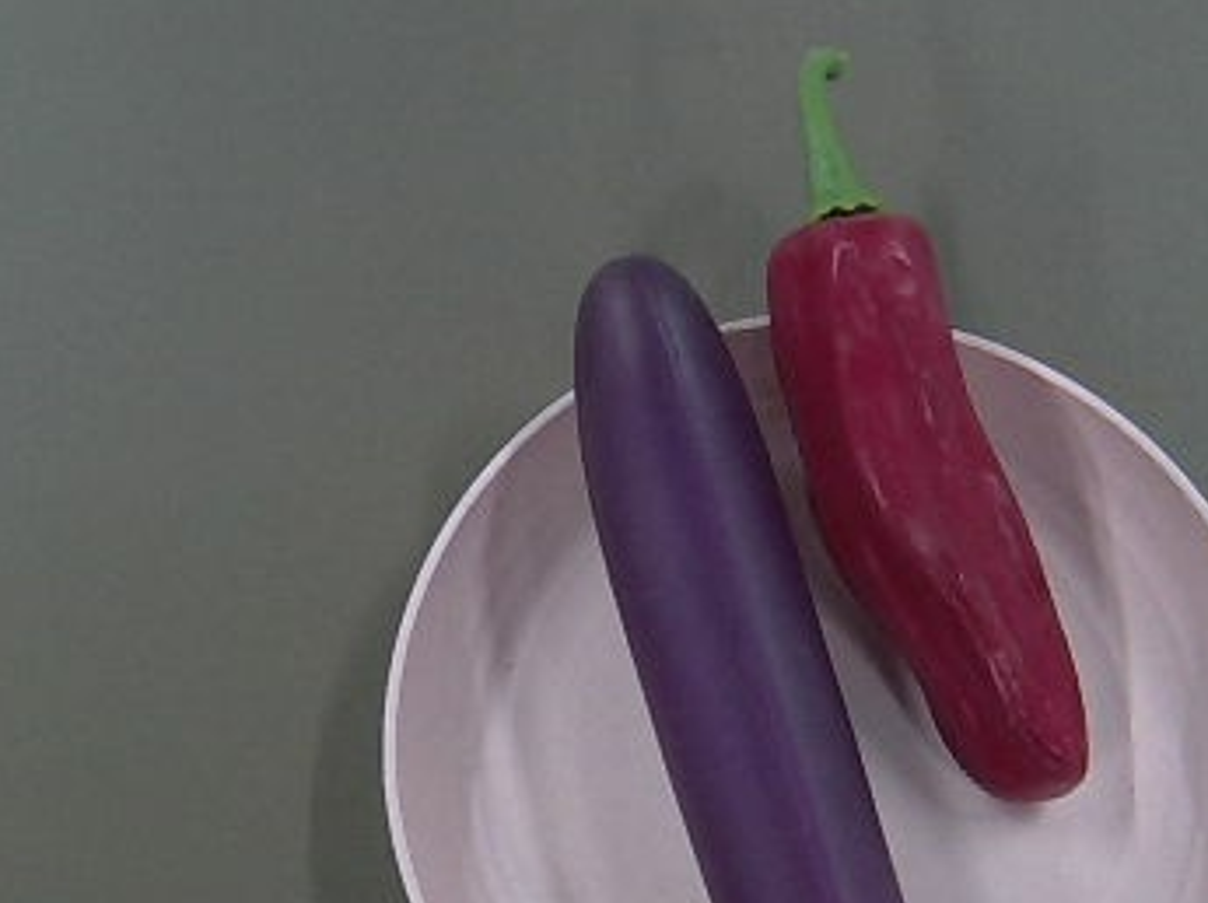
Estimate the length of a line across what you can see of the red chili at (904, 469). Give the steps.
True span: about 14.1 cm
Opposite edges: (813, 203), (1017, 800)
Apparent span = sqrt((1017 - 813)^2 + (800 - 203)^2) = 631 px
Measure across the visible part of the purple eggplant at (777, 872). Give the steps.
True span: about 3.8 cm
Opposite edges: (709, 894), (883, 839)
Apparent span = sqrt((883 - 709)^2 + (894 - 839)^2) = 182 px
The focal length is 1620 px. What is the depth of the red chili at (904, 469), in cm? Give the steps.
Depth = focal length * true span / apparent span = 1620 * 14.1 / 631 = 36.2 cm
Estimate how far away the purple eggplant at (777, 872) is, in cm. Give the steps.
Depth = focal length * true span / apparent span = 1620 * 3.8 / 182 = 33.8 cm
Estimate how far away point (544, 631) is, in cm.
39.5
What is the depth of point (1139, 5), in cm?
41.9
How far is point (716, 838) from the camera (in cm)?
34.1
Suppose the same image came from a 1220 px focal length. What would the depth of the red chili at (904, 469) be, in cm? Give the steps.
Depth = focal length * true span / apparent span = 1220 * 14.1 / 631 = 27.3 cm
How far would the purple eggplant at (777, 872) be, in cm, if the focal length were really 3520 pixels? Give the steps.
Depth = focal length * true span / apparent span = 3520 * 3.8 / 182 = 73.5 cm
